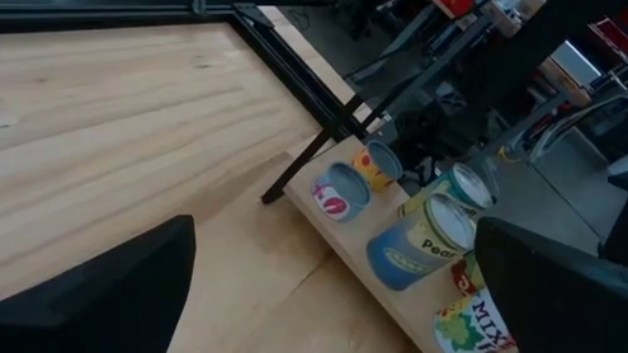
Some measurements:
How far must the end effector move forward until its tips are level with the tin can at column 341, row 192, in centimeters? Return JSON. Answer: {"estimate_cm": 32.6}
